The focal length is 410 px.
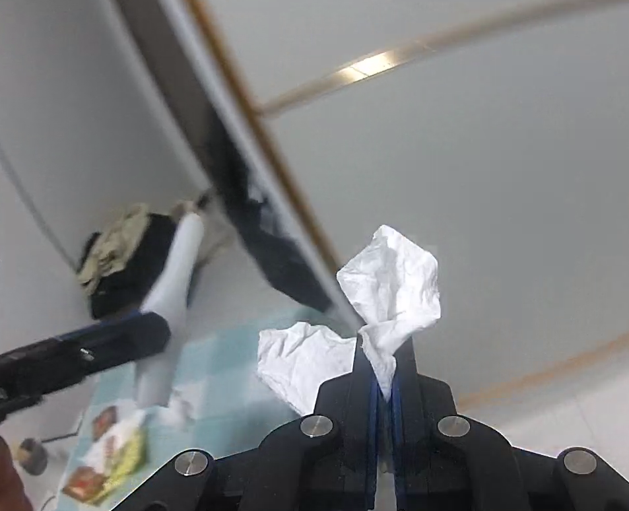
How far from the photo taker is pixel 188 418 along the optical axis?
0.487 metres

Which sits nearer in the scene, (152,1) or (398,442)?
(398,442)

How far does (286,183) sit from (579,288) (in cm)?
43.7

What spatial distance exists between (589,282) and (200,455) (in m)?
0.595

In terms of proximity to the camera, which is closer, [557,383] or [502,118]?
[502,118]

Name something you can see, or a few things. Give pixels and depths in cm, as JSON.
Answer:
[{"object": "crumpled white tissue", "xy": [390, 292], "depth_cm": 12.4}, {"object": "bottle", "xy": [173, 301], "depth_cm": 19.1}]

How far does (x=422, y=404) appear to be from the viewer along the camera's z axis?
0.085 meters

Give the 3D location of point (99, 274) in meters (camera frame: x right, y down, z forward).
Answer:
(-0.857, 0.080, 1.456)

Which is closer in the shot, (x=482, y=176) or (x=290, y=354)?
(x=290, y=354)

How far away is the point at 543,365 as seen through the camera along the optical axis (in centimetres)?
60.1

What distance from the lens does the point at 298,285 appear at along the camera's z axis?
0.695 m

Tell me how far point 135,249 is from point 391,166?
1.330 meters

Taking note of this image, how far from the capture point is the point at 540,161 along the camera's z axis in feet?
1.313

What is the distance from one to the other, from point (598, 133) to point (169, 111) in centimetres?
270.6

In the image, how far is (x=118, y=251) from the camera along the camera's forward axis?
143.2cm

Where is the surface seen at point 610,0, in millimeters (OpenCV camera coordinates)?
(302, -274, 283)

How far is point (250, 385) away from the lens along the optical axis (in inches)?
19.08

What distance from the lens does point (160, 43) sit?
2323 millimetres
